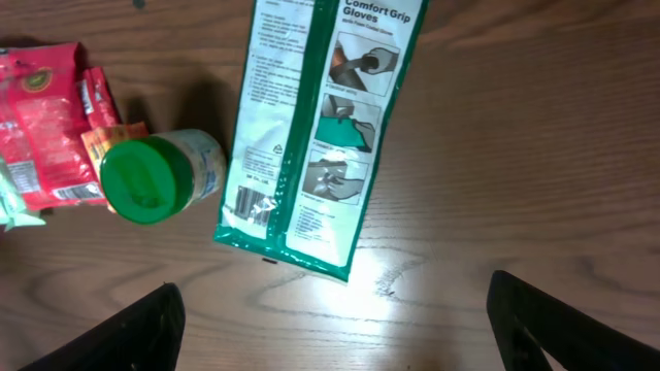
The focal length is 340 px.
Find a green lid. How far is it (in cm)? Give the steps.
Position in the image: (145, 166)
Edge pixels: (104, 191), (191, 169)
Apparent span = √((191 − 104)² + (191 − 169)²) = 90 px
True span ≈ 6.8 cm
Depth = focal length × true span ÷ apparent span = 340 × 6.8 ÷ 90 = 25.7 cm
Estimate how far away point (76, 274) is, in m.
0.397
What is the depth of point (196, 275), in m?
0.362
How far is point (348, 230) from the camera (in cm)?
29.6
